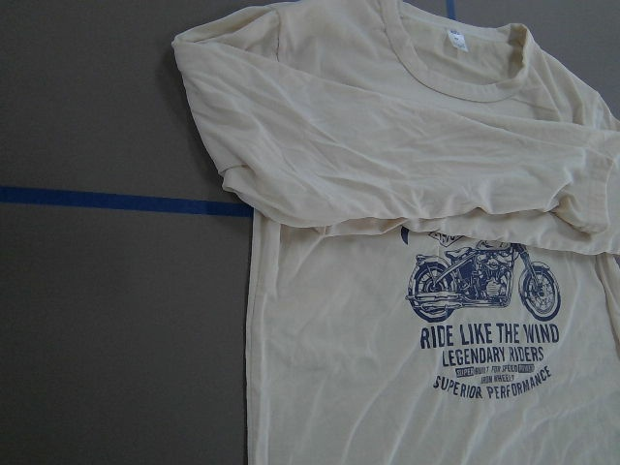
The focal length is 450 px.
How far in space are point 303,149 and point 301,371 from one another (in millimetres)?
166

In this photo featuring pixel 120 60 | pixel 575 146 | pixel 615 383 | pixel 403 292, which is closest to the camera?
pixel 120 60

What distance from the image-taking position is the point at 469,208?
0.397 meters

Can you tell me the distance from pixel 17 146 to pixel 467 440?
1.252ft

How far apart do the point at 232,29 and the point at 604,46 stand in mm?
471

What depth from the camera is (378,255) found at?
0.362 metres

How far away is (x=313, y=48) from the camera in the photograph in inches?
14.86

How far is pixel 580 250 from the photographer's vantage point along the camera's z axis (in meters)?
0.442

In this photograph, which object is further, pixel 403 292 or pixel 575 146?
pixel 575 146

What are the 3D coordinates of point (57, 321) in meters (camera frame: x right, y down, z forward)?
(-0.150, 0.051, 0.266)

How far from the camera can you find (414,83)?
411 mm

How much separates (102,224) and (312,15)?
0.242 metres

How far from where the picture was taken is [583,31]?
21.24 inches

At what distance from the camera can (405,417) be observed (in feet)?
1.118

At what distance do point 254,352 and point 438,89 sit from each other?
0.290 m

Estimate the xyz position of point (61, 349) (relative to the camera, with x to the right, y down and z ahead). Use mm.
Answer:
(-146, 67, 264)

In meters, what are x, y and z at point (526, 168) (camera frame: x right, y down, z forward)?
(0.209, -0.065, 0.436)

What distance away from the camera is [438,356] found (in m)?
0.363

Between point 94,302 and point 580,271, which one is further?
point 580,271

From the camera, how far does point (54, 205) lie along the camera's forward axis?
0.277 metres

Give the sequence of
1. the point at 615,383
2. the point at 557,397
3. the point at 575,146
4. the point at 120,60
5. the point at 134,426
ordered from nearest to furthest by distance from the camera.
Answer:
1. the point at 134,426
2. the point at 120,60
3. the point at 557,397
4. the point at 615,383
5. the point at 575,146

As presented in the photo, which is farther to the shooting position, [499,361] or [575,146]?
[575,146]
